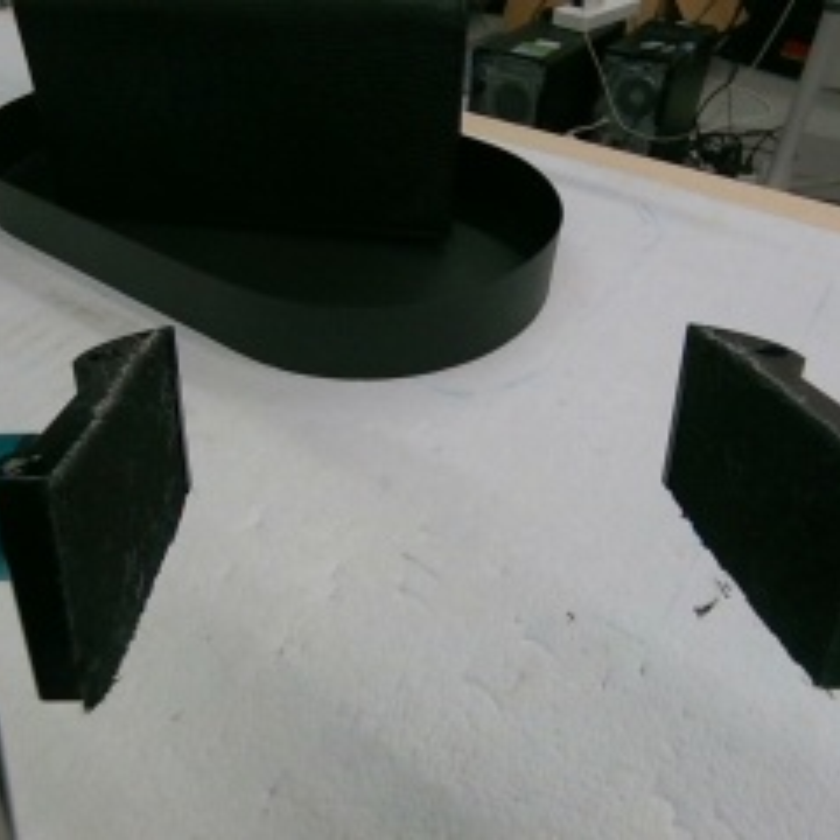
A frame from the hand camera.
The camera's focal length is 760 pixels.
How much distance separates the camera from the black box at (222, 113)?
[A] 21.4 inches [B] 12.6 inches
[B] 12.6 inches
